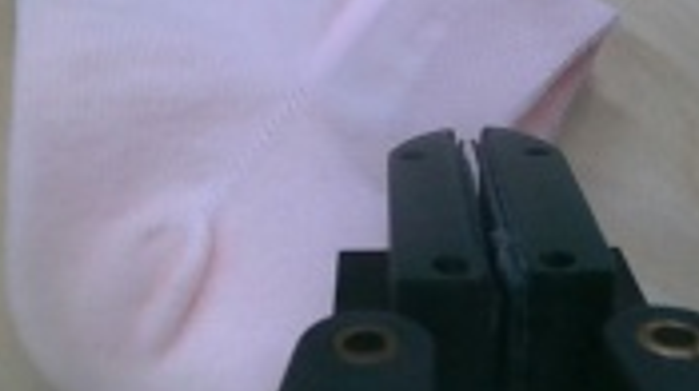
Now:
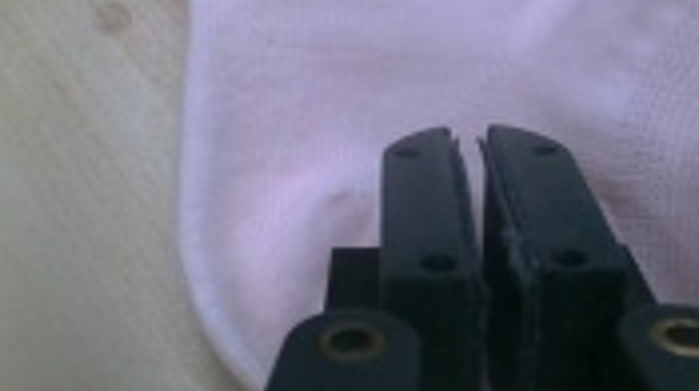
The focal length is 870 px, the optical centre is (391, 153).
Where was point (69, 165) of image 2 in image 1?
out of view
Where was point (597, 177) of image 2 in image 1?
hidden
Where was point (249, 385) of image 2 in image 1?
out of view
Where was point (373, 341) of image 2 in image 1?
on the gripper
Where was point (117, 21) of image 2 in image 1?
out of view
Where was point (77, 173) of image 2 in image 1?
out of view
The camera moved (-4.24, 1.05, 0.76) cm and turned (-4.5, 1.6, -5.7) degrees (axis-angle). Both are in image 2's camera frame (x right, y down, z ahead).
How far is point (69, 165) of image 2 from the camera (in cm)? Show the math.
Match in image 1: out of view, so can't triangulate
Depth: about 12.5 cm
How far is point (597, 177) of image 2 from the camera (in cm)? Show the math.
Match in image 1: hidden, so can't triangulate
Depth: about 11.0 cm
